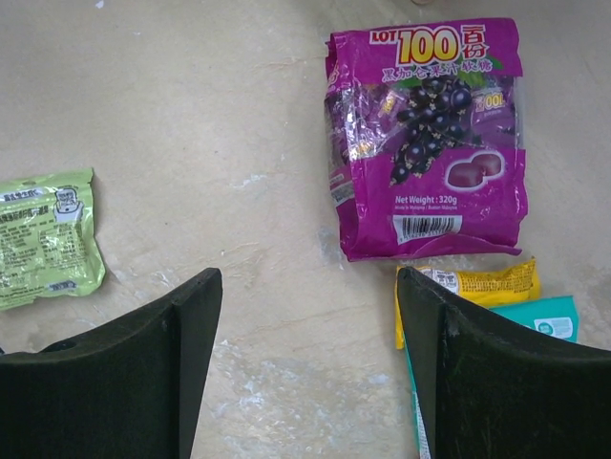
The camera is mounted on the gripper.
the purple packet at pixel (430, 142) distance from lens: 24.9 centimeters
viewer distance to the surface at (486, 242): 26.8 centimeters
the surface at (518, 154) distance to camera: 25.2 centimeters
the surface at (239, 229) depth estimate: 29.9 centimeters
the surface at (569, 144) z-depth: 31.5 centimeters
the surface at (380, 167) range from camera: 24.6 centimeters
